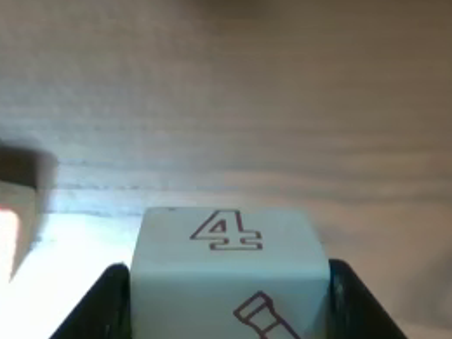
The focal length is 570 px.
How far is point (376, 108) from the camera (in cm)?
22.4
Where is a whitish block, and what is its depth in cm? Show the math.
Position in the image: (230, 265)
Edge pixels: (132, 315), (325, 315)
Span in the image = 325 - 132 = 193 px
Physical span ≈ 2.8 cm
Depth = focal length * physical span / span in the image = 570 * 2.8 / 193 = 8.3 cm
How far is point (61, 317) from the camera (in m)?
0.22
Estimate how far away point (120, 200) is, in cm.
21.8
